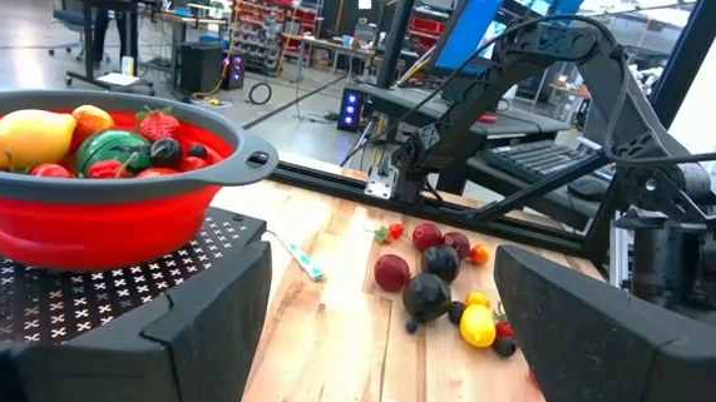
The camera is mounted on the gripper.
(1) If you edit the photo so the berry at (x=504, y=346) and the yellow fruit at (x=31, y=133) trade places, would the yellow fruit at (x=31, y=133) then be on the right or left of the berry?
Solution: Right.
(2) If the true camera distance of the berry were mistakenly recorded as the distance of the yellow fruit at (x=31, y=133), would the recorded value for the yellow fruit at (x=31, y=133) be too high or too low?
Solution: Too high.
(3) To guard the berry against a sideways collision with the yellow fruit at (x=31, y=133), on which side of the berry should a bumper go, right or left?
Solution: Left.
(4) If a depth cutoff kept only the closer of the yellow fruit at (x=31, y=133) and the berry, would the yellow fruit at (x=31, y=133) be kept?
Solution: Yes.
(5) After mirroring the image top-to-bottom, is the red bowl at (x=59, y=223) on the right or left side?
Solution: Left.
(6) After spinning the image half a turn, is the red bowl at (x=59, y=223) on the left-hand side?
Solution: No.
